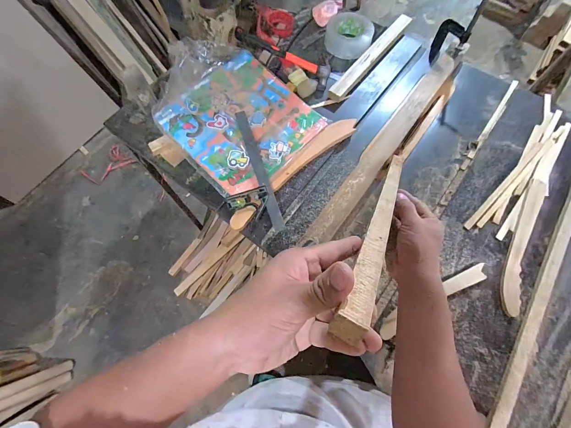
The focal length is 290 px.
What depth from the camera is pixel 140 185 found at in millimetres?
1596

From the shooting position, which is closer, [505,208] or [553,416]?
[553,416]

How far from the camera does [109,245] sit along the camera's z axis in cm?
149.8

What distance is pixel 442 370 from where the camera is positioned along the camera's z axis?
0.333 m

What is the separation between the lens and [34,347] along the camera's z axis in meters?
1.331

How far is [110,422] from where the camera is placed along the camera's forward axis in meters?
0.239

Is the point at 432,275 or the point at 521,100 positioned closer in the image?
the point at 432,275

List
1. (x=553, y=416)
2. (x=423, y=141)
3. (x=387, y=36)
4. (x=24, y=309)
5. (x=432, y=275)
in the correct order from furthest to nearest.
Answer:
(x=24, y=309) > (x=387, y=36) > (x=423, y=141) > (x=553, y=416) > (x=432, y=275)

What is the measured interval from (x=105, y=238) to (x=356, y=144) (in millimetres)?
1396

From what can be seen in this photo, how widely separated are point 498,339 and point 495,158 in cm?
41.8

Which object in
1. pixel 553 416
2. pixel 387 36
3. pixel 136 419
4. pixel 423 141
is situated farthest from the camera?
pixel 387 36

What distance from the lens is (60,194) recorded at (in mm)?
1625

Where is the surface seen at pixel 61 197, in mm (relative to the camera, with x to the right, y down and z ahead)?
(-1259, -94, 1620)

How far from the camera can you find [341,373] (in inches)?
26.16

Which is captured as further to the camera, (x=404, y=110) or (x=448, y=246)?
(x=404, y=110)

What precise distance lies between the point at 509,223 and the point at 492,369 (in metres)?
0.304

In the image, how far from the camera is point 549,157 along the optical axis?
2.282 ft

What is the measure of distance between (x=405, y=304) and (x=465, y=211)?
14.61 inches

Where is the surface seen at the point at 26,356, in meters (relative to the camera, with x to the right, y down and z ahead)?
(-1.171, 0.644, 1.307)

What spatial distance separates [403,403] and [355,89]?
70.3 cm

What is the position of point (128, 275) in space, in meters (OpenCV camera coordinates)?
(-0.808, 0.315, 1.486)

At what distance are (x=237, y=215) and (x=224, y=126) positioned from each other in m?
0.218

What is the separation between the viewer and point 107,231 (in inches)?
59.86
